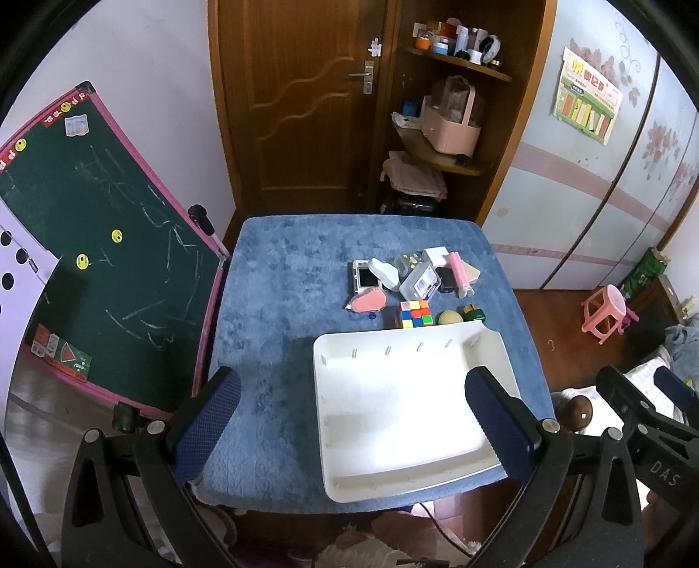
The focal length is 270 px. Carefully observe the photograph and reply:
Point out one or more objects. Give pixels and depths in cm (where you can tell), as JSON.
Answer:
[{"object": "green chalkboard", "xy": [101, 245]}, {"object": "pink stick", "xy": [459, 270], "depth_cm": 55.2}, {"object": "green jar", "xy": [473, 313], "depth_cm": 49.3}, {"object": "wooden door", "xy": [297, 101], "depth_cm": 110.4}, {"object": "clear plastic box", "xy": [420, 282]}, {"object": "white tray", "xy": [503, 354], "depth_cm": 39.2}]

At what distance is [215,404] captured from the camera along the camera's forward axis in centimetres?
8.6

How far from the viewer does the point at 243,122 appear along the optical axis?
116.0cm

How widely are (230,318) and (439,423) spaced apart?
43.0cm

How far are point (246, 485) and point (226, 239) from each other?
4.674ft

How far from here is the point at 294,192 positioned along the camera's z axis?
1.573 m

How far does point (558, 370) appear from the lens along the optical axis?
114.9 centimetres

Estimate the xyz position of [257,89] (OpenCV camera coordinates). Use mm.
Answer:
(-470, -1026, 1022)

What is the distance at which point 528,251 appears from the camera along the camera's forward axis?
3.855ft

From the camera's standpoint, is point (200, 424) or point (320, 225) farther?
point (320, 225)

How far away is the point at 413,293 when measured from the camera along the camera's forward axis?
1.652ft

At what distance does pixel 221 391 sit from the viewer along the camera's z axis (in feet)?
0.301

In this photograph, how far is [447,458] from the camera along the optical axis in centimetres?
36.0

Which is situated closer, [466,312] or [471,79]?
[466,312]

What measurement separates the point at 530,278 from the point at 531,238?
381 mm

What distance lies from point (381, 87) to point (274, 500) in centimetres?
154.3

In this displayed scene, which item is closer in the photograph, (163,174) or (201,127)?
(163,174)

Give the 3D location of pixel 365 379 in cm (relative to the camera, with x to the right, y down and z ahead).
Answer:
(2.5, 14.9, 43.8)
